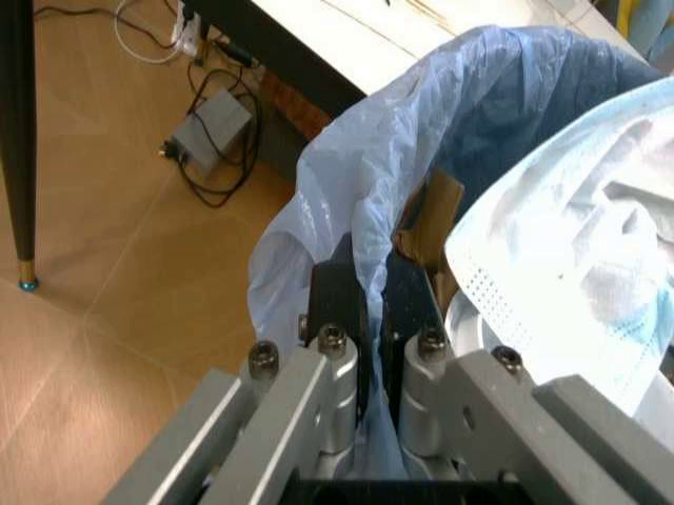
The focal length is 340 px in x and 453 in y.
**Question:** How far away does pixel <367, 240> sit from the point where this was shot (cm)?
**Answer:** 10.8

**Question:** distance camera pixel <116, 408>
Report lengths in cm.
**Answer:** 73.9

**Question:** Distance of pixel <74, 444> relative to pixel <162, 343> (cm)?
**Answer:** 21.7

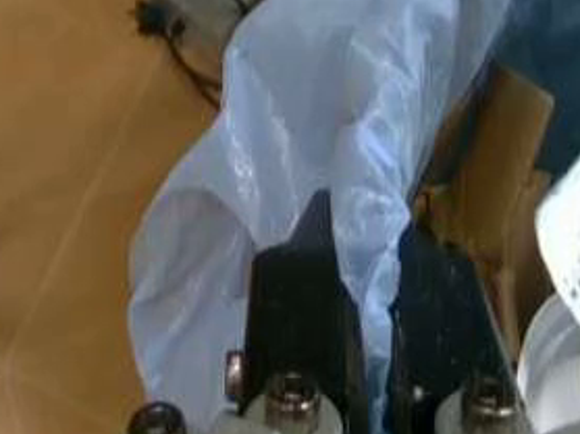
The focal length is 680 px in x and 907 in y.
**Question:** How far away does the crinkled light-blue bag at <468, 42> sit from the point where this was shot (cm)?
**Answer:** 14.0

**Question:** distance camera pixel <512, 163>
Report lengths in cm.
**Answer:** 15.4

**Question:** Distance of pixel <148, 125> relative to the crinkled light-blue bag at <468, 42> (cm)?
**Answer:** 80.4

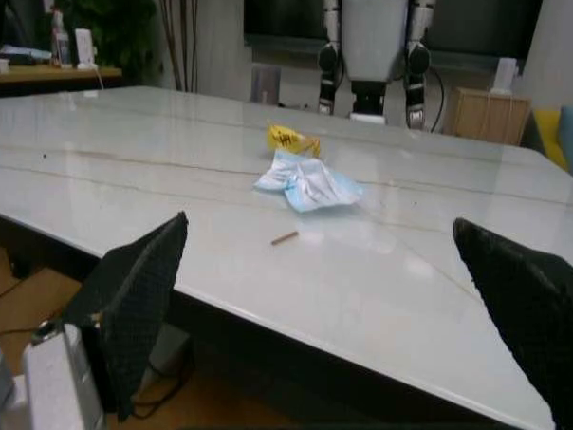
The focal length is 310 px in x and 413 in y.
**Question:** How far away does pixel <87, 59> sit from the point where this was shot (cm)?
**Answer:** 170.8

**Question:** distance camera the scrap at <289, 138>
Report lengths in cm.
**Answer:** 50.3

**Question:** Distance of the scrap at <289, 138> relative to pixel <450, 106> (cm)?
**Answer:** 190.6

